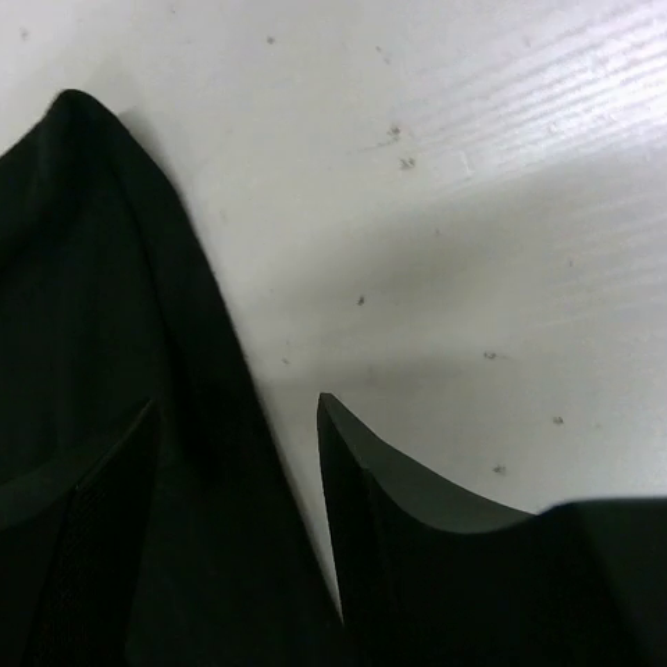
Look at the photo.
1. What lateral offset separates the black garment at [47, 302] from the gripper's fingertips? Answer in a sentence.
The off-center distance of the black garment at [47, 302] from the gripper centerline is 6.8 cm to the left.
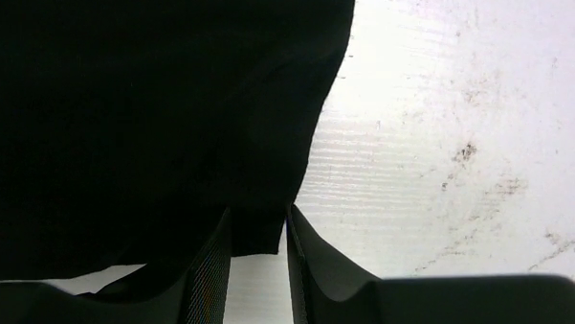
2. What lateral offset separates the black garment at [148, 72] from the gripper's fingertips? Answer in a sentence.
The off-center distance of the black garment at [148, 72] from the gripper centerline is 3.9 cm to the left.
